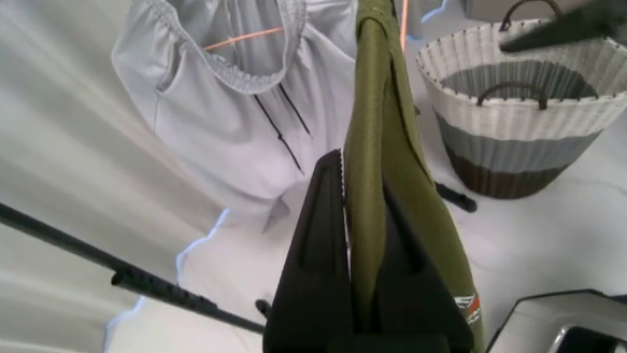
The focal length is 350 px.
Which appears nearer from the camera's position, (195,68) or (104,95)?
(195,68)

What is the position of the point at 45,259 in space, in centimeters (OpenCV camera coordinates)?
(-89.8, 28.0, 116.0)

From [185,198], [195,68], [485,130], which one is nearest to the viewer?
[195,68]

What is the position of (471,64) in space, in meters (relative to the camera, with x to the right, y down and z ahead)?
(0.516, -0.366, 1.127)

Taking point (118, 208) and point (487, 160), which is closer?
point (487, 160)

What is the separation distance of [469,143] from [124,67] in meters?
0.89

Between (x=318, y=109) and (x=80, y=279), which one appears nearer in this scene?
(x=318, y=109)

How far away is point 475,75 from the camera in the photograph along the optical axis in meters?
1.16

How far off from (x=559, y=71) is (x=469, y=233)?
565 millimetres

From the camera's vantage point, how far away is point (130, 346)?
1415 mm

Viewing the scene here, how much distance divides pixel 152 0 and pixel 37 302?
128.1cm

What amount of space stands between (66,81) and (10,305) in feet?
2.65

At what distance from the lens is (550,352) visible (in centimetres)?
71.0

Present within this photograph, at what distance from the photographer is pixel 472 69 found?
1.14m

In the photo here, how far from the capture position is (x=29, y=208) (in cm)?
102.8

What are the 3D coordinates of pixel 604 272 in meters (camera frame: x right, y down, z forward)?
(0.821, 0.271, 0.964)

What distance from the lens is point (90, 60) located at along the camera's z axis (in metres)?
0.96

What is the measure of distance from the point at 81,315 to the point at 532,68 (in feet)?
6.18

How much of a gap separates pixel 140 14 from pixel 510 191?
3.672 feet

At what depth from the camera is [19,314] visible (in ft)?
3.93

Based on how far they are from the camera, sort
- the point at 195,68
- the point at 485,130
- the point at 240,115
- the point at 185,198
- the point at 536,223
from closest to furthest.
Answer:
the point at 195,68
the point at 240,115
the point at 485,130
the point at 536,223
the point at 185,198

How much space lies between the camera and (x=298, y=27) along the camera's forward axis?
475 millimetres

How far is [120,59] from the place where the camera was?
1.885 feet
